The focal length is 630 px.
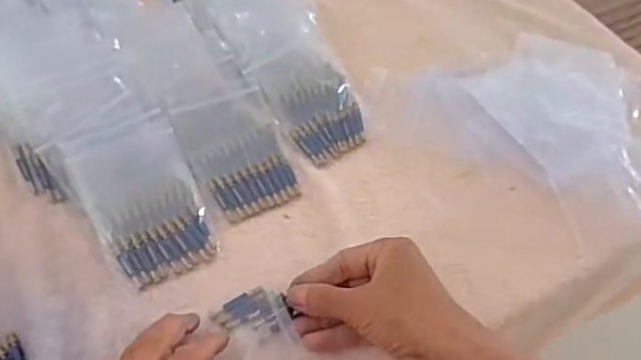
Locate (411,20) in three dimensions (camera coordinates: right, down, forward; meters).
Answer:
(0.089, -0.156, 0.619)

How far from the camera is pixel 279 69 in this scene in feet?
1.774

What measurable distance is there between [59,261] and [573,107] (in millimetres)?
436

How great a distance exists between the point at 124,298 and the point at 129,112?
5.66 inches

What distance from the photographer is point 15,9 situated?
0.532 m

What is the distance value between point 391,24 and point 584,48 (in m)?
0.191

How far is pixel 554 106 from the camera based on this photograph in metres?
0.548

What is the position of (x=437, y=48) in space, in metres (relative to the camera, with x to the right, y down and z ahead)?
(0.111, -0.125, 0.601)

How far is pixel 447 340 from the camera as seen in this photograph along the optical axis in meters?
0.340

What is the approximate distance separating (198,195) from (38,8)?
8.83 inches

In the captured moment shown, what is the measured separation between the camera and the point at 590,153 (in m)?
0.508

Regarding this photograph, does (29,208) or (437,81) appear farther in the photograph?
(437,81)

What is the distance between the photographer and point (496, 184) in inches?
19.80

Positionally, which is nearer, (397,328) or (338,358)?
(397,328)

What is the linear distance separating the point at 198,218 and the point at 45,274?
0.112 m

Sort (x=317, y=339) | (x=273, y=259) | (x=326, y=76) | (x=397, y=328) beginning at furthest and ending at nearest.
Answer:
(x=326, y=76) → (x=273, y=259) → (x=317, y=339) → (x=397, y=328)

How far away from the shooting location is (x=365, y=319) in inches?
14.34

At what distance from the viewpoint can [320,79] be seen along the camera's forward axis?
0.547 m

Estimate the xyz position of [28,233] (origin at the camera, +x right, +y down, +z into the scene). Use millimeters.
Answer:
(-215, 40, 464)

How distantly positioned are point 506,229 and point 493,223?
11 mm

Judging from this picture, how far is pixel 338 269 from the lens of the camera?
1.364 ft

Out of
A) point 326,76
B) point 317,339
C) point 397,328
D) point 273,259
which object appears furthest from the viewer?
point 326,76
